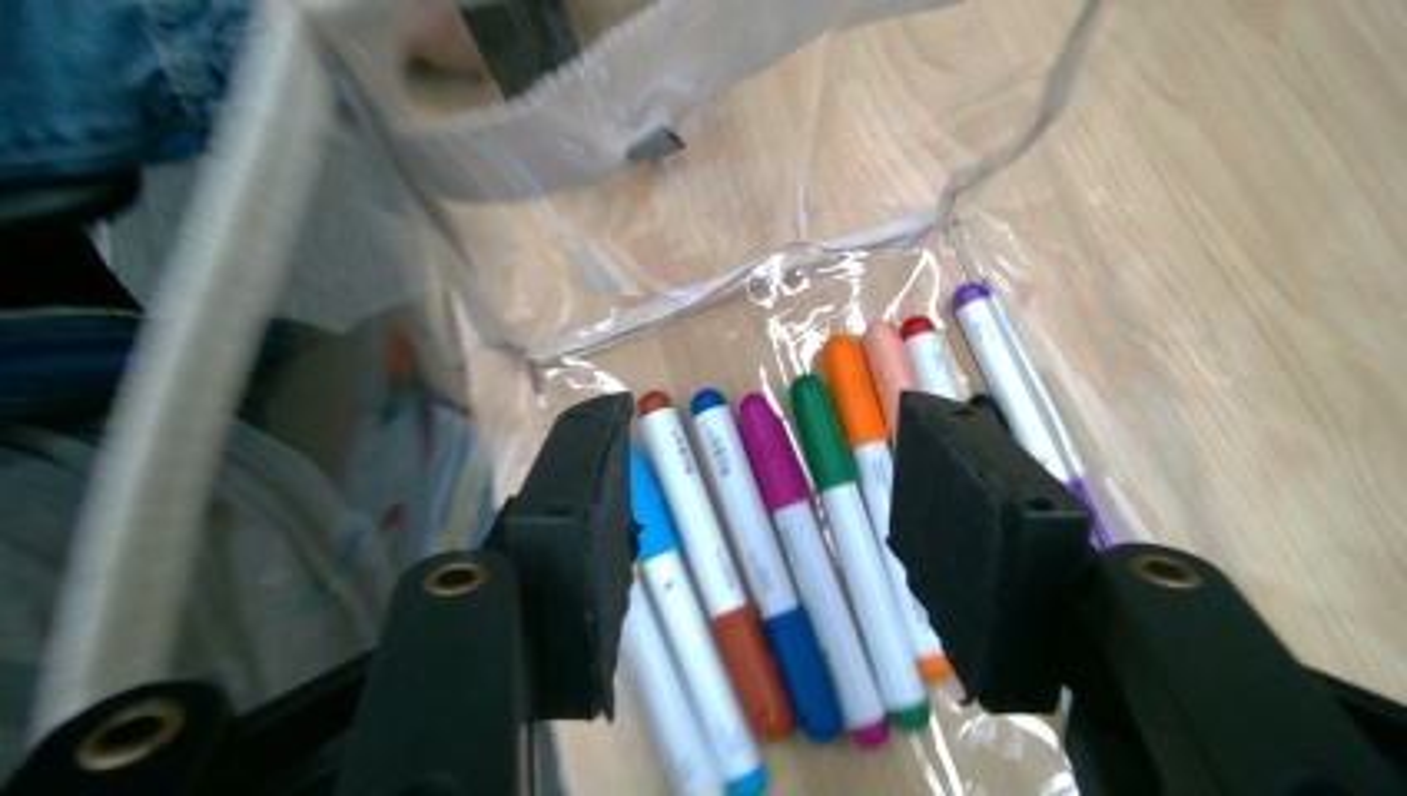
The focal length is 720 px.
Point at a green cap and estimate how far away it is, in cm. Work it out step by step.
Position in the image: (824, 439)
Opposite edges: (802, 376), (838, 483)
Size in the image = sqrt((838 - 802)^2 + (483 - 376)^2) = 113 px
Physical size ≈ 4.4 cm
Distance from the camera = focal length * physical size / size in the image = 720 * 4.4 / 113 = 28.0 cm
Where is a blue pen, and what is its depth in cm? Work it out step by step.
Position in the image: (788, 628)
Opposite edges: (701, 394), (829, 739)
Size in the image = sqrt((829 - 701)^2 + (739 - 394)^2) = 368 px
Physical size ≈ 13.2 cm
Distance from the camera = focal length * physical size / size in the image = 720 * 13.2 / 368 = 25.8 cm
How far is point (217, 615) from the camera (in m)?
0.276
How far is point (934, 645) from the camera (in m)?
0.255
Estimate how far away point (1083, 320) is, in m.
0.308
